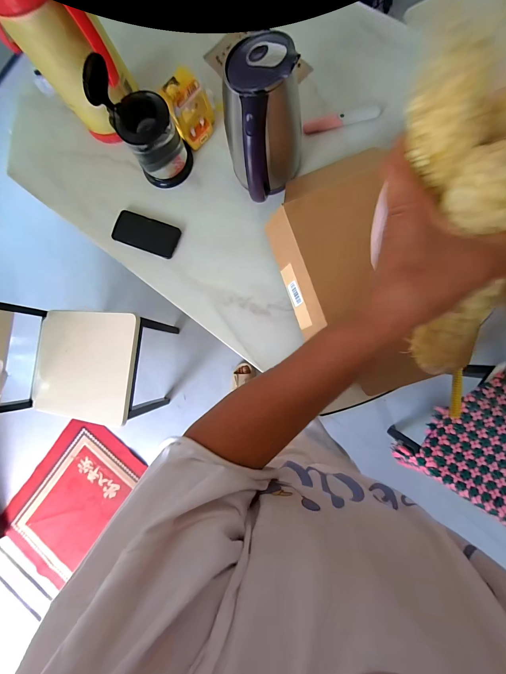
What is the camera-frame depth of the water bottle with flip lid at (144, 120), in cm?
60.5
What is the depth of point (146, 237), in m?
0.688
